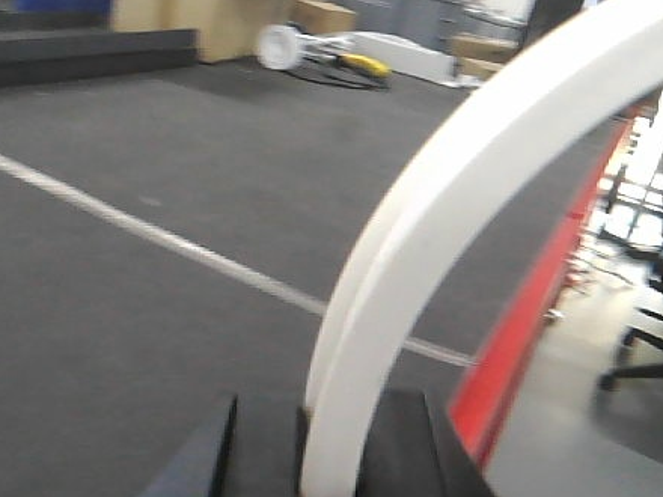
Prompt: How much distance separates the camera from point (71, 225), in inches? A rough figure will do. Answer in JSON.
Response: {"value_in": 34}

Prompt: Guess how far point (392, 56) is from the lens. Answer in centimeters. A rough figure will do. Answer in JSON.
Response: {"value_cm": 217}

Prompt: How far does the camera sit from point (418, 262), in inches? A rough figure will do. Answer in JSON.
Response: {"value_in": 4}

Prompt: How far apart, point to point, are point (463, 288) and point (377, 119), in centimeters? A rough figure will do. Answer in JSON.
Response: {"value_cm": 76}

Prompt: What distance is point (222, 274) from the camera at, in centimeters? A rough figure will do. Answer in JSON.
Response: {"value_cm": 83}

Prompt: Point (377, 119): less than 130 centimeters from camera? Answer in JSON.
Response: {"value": false}

